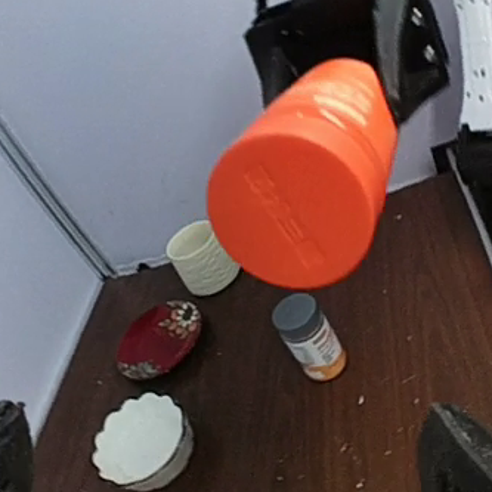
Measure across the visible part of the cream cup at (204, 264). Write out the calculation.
Actual size ≈ 12.1 cm
Edges: (180, 229), (222, 290)
Apparent size = sqrt((222 - 180)^2 + (290 - 229)^2) = 74 px
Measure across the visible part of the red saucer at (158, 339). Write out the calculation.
Actual size ≈ 15.3 cm
Edges: (119, 372), (199, 310)
Apparent size = sqrt((199 - 119)^2 + (372 - 310)^2) = 101 px
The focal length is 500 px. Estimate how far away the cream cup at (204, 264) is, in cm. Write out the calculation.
Distance = focal length * actual size / apparent size = 500 * 12.1 / 74 = 81.8 cm
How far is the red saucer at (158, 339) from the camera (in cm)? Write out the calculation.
Distance = focal length * actual size / apparent size = 500 * 15.3 / 101 = 75.7 cm
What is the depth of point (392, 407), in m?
0.47
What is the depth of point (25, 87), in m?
0.85
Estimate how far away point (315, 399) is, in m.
0.53
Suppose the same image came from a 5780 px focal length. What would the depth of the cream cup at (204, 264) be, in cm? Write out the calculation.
Distance = focal length * actual size / apparent size = 5780 * 12.1 / 74 = 945.1 cm
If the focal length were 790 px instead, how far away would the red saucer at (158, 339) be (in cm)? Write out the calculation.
Distance = focal length * actual size / apparent size = 790 * 15.3 / 101 = 119.7 cm
